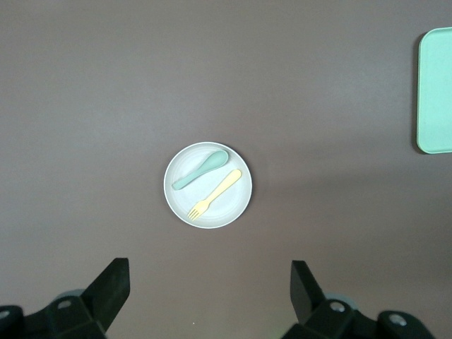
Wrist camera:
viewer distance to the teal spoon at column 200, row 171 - 62.3 centimetres
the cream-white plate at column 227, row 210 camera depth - 64.1 centimetres
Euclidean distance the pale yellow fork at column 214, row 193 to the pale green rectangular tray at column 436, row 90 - 54.4 centimetres
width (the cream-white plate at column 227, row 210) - 20.4 centimetres
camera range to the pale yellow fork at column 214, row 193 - 63.4 centimetres
